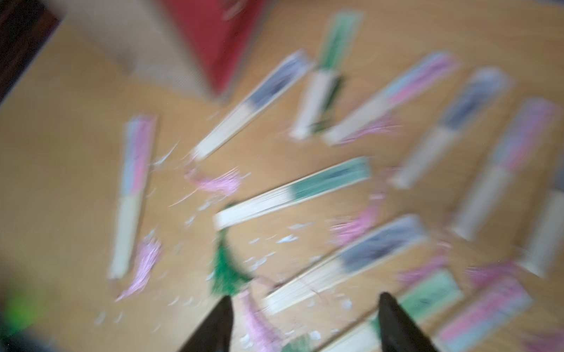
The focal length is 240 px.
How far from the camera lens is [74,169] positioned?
0.393m

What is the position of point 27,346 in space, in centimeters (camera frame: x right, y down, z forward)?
(-33.2, 20.9, 33.6)

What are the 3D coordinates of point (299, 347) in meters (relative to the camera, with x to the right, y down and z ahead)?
(0.022, 0.191, 0.284)

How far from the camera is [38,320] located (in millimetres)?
342

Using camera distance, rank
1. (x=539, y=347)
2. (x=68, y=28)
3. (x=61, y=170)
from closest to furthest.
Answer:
(x=539, y=347), (x=61, y=170), (x=68, y=28)

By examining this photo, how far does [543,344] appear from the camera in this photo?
24.7 cm

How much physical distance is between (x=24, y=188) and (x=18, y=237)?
70mm

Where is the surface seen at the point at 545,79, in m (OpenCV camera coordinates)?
(0.383, -0.130, 0.315)

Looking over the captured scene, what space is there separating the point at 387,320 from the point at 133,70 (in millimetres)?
473

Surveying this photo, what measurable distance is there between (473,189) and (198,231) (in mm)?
373

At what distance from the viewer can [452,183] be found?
30.2cm

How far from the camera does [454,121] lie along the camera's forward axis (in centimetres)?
31.9

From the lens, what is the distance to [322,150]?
339mm

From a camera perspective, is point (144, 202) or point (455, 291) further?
point (144, 202)

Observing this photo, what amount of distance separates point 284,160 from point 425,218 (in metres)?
0.202

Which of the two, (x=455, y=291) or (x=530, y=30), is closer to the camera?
(x=455, y=291)

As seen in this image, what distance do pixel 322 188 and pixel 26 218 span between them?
1.471 ft

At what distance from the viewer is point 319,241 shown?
0.310m

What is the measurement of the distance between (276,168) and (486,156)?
0.289 m

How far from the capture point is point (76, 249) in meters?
0.360

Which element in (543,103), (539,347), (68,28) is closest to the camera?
(539,347)

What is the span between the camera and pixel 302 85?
0.369 m

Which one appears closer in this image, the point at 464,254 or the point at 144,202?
the point at 464,254
